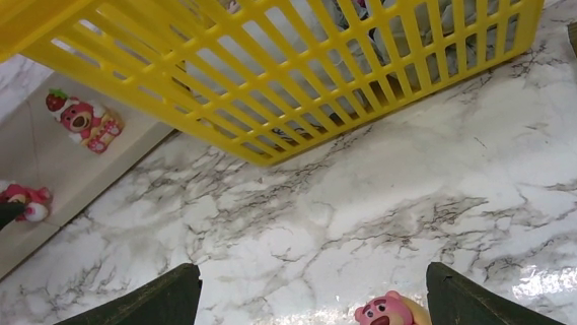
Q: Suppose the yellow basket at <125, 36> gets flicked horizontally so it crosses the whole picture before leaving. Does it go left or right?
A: right
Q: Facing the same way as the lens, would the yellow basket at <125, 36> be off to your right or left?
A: left
